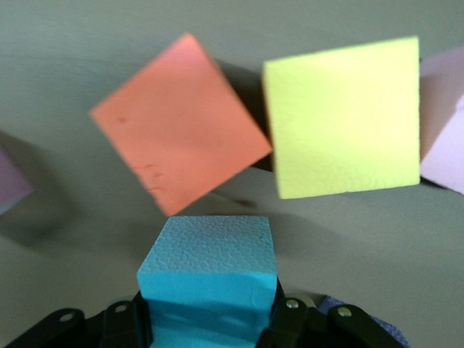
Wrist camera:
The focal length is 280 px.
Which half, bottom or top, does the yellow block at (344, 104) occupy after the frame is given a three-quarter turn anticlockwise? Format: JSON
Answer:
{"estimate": "bottom"}
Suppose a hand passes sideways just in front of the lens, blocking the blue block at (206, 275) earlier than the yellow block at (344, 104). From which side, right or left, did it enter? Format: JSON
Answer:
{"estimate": "left"}
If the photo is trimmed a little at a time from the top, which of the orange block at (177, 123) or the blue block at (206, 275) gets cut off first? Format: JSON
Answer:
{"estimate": "the orange block"}
